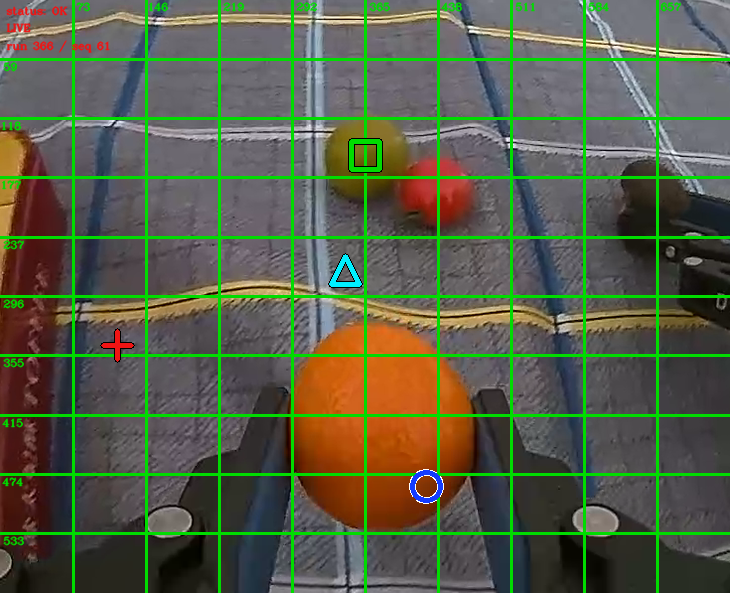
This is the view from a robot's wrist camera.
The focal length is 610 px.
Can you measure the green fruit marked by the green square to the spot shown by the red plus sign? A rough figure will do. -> Roughly 131 mm
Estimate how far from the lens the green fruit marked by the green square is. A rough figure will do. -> Roughly 259 mm
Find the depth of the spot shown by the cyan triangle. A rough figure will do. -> Roughly 254 mm
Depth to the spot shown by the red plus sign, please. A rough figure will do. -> Roughly 228 mm
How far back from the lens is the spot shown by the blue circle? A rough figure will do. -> Roughly 102 mm
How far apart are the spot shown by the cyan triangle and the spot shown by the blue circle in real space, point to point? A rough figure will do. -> Roughly 160 mm
